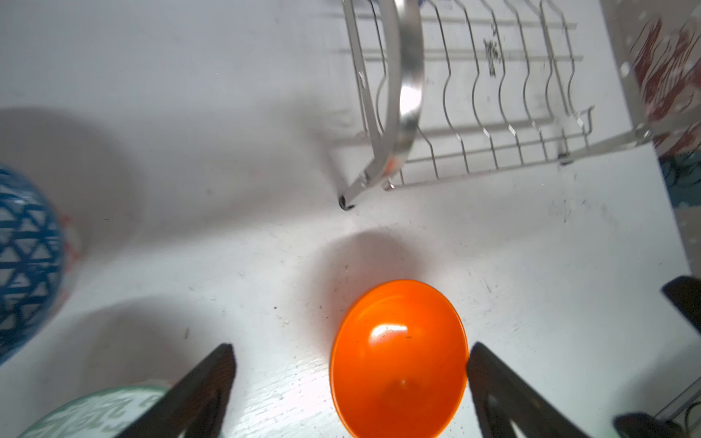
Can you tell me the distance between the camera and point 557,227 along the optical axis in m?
0.32

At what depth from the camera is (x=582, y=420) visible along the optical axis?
0.956 ft

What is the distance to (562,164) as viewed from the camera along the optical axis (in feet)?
1.08

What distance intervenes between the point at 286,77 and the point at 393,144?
0.566 ft

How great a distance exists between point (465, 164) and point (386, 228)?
12.4 centimetres

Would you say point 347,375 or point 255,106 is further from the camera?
point 255,106

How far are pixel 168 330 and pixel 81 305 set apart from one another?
60 mm

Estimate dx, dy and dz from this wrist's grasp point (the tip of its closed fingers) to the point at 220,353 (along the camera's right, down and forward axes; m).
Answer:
(-0.044, -0.005, -0.008)

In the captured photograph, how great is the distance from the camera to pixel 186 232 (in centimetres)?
20.1

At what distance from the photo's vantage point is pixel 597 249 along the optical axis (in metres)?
0.33

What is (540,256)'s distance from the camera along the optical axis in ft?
0.99

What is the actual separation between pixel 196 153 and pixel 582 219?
18.22 inches

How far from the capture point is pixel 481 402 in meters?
0.09

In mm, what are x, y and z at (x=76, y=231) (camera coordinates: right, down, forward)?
(-201, 12, 181)

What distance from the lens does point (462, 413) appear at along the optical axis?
25.1cm

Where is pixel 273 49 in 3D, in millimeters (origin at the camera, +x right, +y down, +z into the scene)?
(-73, -149, 238)

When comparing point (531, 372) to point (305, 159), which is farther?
point (531, 372)

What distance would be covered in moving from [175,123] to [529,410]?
26.9 centimetres

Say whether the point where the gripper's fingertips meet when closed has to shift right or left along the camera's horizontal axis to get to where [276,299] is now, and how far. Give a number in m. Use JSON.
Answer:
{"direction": "left", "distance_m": 0.062}

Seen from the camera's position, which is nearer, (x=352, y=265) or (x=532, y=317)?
(x=352, y=265)

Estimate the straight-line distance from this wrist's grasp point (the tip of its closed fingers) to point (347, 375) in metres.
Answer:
0.12

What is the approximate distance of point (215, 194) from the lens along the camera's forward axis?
0.690 ft

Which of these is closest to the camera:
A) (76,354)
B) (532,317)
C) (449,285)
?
(76,354)

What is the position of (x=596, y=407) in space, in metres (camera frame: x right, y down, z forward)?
(0.301, 0.221, 0.300)

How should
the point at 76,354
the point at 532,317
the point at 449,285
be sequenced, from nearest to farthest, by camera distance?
the point at 76,354
the point at 449,285
the point at 532,317

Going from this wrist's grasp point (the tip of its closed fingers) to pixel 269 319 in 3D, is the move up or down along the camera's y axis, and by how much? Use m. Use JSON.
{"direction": "down", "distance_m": 0.034}

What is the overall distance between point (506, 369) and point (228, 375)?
3.77 inches
